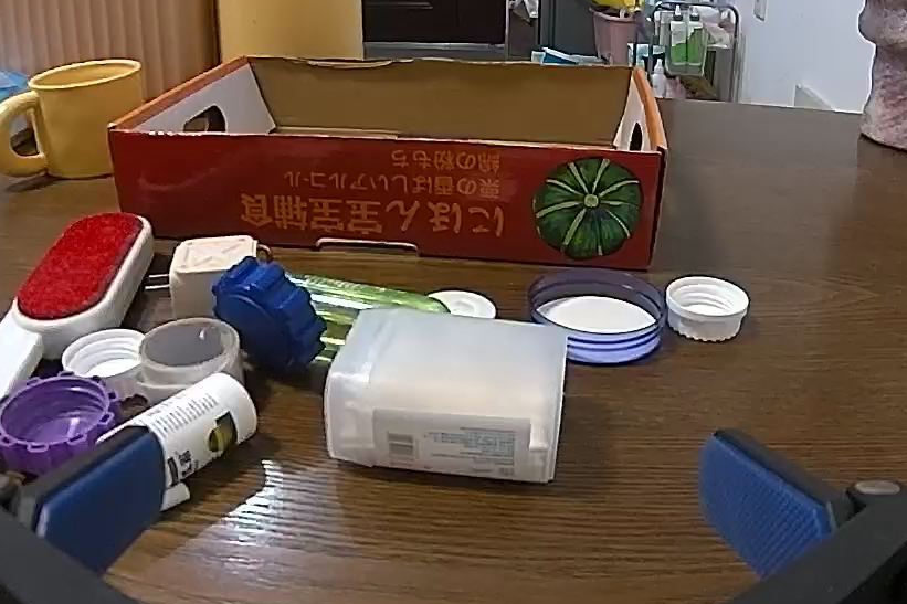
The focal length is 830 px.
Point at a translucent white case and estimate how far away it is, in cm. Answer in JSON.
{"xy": [445, 411], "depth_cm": 27.6}
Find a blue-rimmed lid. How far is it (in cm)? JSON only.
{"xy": [597, 317], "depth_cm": 39.5}
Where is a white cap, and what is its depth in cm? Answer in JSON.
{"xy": [707, 306], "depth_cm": 37.9}
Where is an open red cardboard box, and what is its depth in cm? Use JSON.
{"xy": [390, 201], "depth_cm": 45.2}
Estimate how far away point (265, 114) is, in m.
0.678
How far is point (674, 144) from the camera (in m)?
0.671
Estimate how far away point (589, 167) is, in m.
0.425
